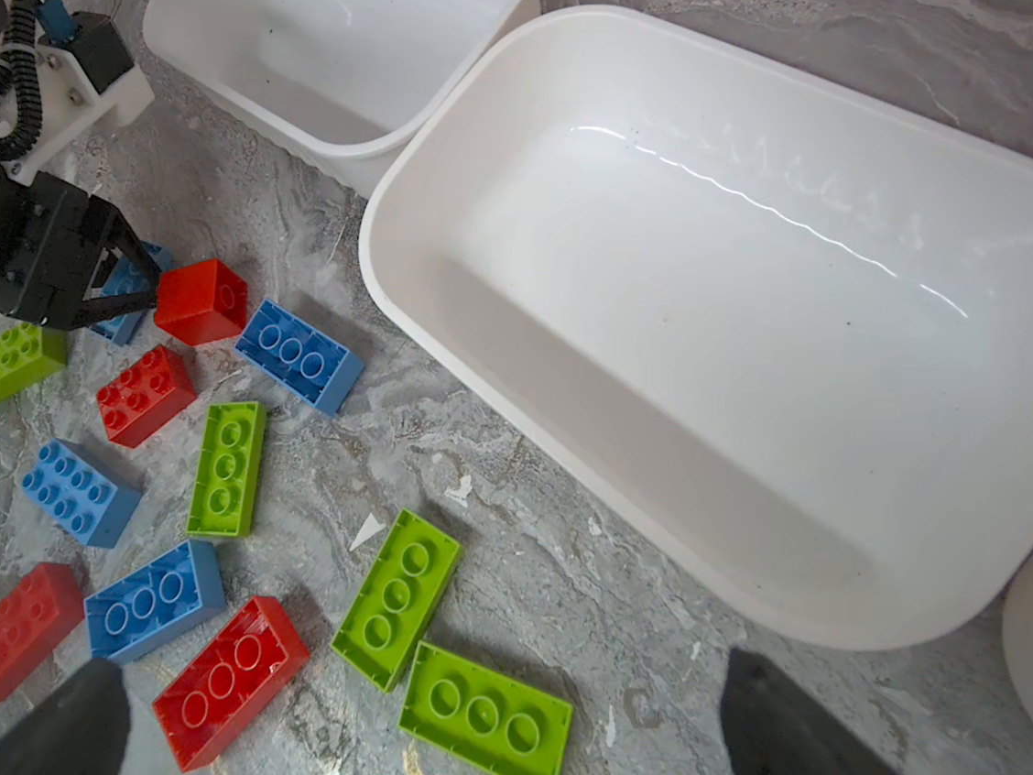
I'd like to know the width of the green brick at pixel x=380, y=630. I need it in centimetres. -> 3.5 cm.
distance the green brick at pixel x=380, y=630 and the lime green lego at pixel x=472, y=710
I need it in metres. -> 0.049 m.
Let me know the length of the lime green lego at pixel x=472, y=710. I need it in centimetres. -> 6.4 cm.
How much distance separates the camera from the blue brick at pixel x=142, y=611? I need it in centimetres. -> 30.1 cm.
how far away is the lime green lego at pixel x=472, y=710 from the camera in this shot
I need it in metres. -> 0.244 m.
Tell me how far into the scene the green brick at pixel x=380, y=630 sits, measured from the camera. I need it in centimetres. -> 26.8 cm.
